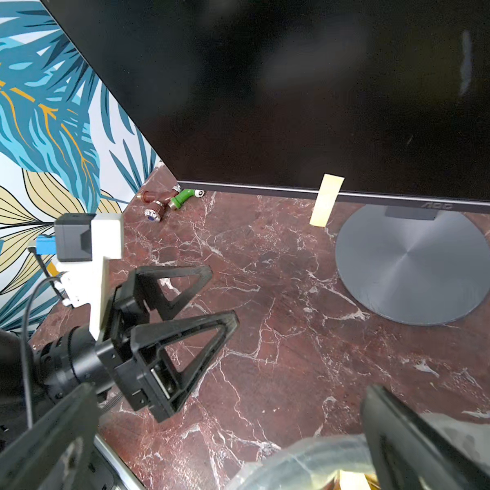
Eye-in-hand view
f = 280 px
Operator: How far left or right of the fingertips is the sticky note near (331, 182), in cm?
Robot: Right 10.4 cm.
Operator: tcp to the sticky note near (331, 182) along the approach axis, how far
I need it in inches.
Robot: 8.6 in.
